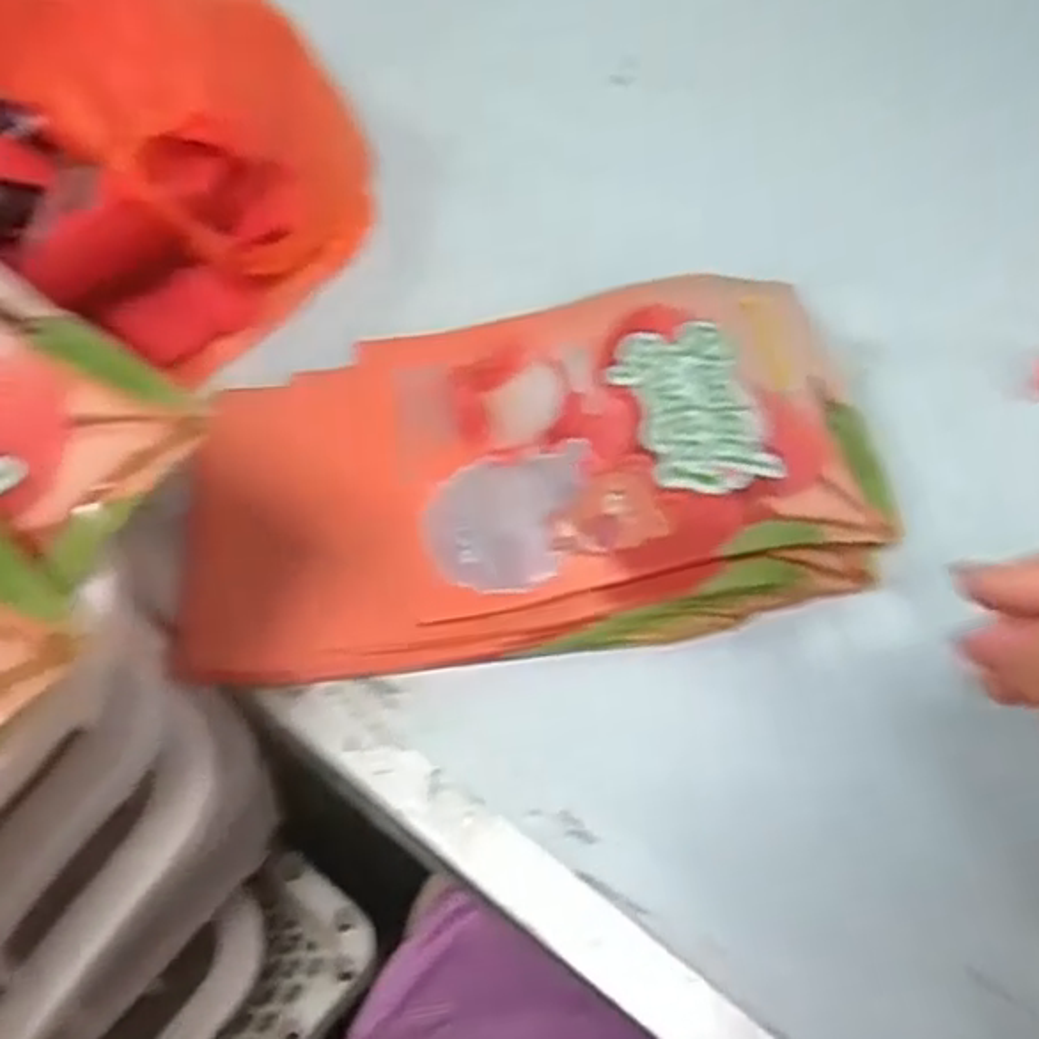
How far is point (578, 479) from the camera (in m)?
0.461
